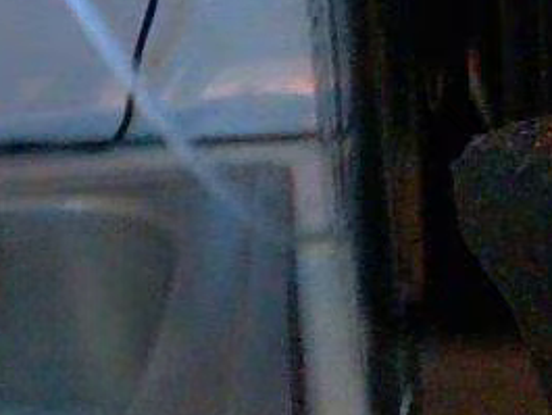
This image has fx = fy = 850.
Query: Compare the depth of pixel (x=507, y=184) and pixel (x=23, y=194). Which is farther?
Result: pixel (x=23, y=194)
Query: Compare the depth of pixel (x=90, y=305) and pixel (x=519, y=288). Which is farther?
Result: pixel (x=90, y=305)
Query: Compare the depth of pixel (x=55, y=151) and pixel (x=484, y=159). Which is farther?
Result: pixel (x=55, y=151)
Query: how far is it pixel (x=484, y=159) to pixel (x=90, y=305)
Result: 415 mm
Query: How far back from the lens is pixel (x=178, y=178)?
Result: 496 mm
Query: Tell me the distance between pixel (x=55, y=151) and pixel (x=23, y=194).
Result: 83 mm
